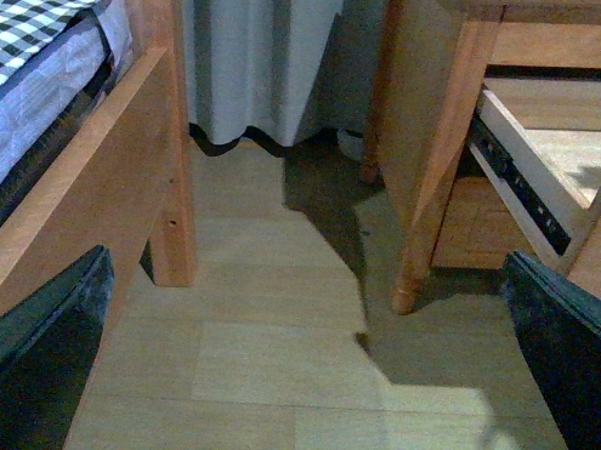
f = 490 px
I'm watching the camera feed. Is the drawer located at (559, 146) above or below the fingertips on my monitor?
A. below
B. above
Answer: B.
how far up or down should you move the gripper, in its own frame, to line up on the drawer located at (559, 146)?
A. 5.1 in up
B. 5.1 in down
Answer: B.
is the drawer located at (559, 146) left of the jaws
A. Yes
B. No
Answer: B.
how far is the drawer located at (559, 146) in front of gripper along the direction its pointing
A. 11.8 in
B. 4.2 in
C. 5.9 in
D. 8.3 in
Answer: A.
